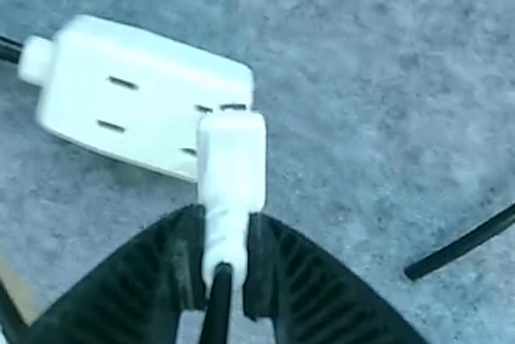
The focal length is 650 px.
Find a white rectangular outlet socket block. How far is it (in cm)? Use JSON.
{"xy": [137, 100], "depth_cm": 15.6}
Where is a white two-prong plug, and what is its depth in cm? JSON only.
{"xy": [232, 148], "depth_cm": 13.6}
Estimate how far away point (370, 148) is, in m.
0.18
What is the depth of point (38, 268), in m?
0.20
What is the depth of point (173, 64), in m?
0.15
